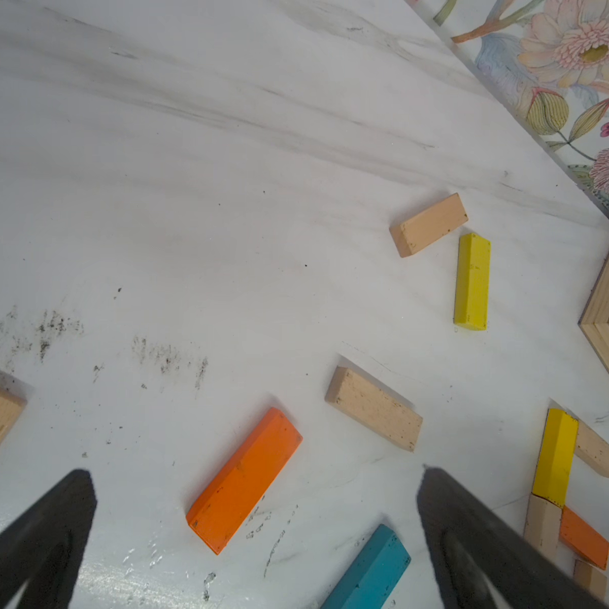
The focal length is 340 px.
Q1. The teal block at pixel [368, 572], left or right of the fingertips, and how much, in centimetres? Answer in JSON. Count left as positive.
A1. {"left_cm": -8.2}

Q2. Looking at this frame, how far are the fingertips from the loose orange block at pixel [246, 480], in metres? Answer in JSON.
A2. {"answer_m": 0.150}

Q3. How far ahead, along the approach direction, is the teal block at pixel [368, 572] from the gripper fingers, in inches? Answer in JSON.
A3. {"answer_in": 3.1}

